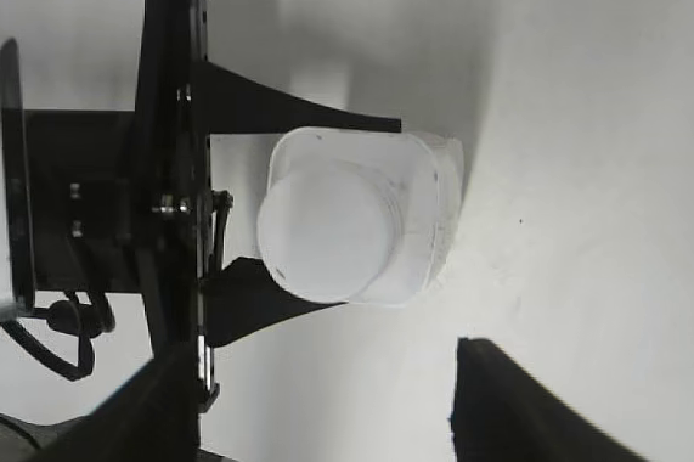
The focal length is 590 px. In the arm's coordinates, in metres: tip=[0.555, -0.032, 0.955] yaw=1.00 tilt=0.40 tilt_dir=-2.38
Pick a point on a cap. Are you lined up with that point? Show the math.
Cap: at (327, 226)
Going straight down, the gripper lands at: (416, 264)
Gap right in the image ≈ -0.021 m
Gap up in the image ≈ 0.018 m
Image right, in the arm's axes = (cos(yaw), sin(yaw)) = (cos(1.00), sin(1.00)) = (0.540, 0.841)
Image up, in the arm's axes = (-sin(yaw), cos(yaw)) = (-0.841, 0.540)
Move = gap right × image right + gap up × image up = -0.021 × (0.540, 0.841) + 0.018 × (-0.841, 0.540) = (-0.026, -0.008) m
Goal = tip + move = (0.555, -0.032) + (-0.026, -0.008) = (0.529, -0.040) m
Distance to move = √((-0.026)² + (-0.008)²) = 0.027 m
Lined up (within 0.02 m)? 0.027 ≥ 0.02, so no
